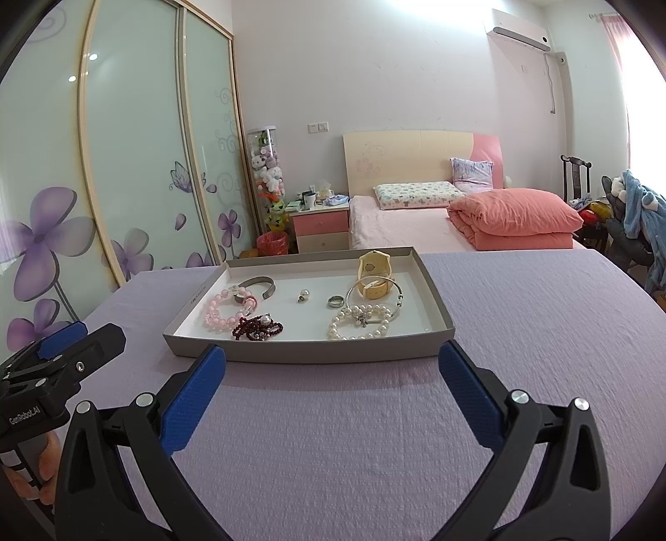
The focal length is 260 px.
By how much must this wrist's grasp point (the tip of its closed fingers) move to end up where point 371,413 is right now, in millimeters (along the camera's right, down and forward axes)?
(32, 85, 62)

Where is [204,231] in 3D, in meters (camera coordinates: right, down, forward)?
(-0.819, -0.250, 1.489)

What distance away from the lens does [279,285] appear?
402 millimetres

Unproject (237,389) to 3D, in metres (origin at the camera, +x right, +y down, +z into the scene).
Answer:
(-0.095, 0.120, 0.226)

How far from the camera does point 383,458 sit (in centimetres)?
15.2

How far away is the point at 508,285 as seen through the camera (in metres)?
0.325

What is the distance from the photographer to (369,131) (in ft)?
6.415

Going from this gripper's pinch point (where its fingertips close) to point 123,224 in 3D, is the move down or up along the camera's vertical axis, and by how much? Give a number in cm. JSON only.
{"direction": "up", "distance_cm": 23.5}

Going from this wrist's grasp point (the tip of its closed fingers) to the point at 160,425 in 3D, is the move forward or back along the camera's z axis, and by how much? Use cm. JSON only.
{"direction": "back", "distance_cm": 7.6}

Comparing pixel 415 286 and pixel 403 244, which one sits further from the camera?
pixel 403 244

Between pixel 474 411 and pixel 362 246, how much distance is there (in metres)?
1.220

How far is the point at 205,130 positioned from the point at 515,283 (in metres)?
1.868

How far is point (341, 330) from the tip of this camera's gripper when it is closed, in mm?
166

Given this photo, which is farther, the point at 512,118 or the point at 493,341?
the point at 512,118

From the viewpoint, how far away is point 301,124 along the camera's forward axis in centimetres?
196.0

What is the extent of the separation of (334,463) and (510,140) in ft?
9.200

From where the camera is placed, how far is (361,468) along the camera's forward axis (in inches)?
5.77

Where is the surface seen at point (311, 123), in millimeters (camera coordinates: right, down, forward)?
(-182, -1265, 1953)

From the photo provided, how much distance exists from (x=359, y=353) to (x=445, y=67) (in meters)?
2.552

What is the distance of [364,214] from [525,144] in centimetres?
196.8

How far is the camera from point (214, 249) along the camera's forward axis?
1567 millimetres

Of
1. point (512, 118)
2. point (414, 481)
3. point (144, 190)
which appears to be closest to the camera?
point (414, 481)

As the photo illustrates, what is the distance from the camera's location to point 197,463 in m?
0.147

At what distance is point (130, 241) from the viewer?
0.864 metres

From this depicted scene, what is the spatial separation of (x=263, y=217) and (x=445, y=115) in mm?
1879

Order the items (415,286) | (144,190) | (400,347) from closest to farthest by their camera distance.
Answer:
(400,347)
(415,286)
(144,190)
